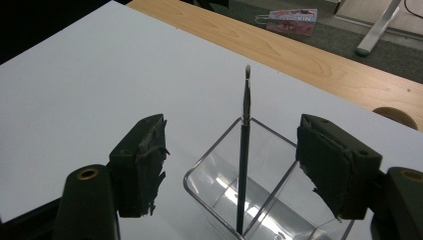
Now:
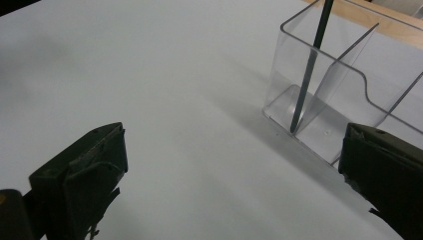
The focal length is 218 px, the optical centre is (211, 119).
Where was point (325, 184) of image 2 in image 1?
out of view
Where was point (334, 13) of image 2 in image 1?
[256, 130]
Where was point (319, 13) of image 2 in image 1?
[239, 133]
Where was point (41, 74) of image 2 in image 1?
out of view
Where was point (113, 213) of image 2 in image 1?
out of view
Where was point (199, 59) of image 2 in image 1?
hidden
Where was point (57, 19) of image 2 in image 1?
out of view
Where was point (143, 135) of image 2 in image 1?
out of view
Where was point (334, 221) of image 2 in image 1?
out of view
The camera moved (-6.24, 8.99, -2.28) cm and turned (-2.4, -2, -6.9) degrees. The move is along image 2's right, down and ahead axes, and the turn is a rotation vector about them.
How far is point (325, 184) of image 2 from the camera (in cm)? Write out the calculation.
In image 1: out of view, so can't triangulate
Estimated depth ≈ 19.0 cm
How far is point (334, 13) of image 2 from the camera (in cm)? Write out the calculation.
In image 1: (256, 130)
Lens distortion: small
With the camera's turn undone = (256, 130) rotated by (2.4, 2, 6.9) degrees = (263, 127)
Shift in y = 127 - 13 = 114 px
Pixels from centre = 127 - 119 = 8 px
Depth = (focal length · move down - pixels from centre · move ahead) / shift = (218 · 8.99 - 8 · (-2.28)) / 114 = (1959.82 - (-18.24)) / 114 = 1978.06 / 114 = 17.4 cm
